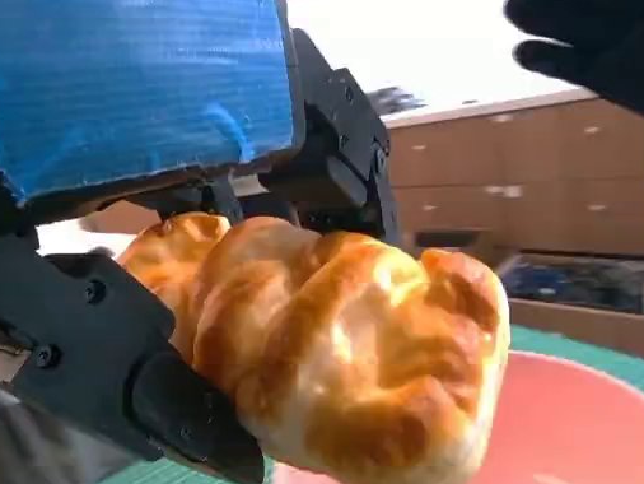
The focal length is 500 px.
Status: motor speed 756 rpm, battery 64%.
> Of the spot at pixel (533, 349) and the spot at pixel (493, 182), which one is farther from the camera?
As for the spot at pixel (493, 182) and the spot at pixel (533, 349), the farther away is the spot at pixel (493, 182).
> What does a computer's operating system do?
It manages the computer's hardware and lets other programs run.
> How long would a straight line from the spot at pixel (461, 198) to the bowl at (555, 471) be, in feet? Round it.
The estimated distance from the bowl at (555, 471) to the spot at pixel (461, 198) is 6 ft.
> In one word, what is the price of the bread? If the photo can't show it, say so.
Unknown
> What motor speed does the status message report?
756 rpm
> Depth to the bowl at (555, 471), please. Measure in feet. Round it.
The camera is separated from the bowl at (555, 471) by 1 ft.
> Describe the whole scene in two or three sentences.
A black robotic gripper with a blue-covered part is holding a shiny, golden-brown braided piece of bread. Below it is a pink, rounded container on a green surface. Brown cabinets or drawers are blurred in the background.
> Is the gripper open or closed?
The gripper is closed around an item.
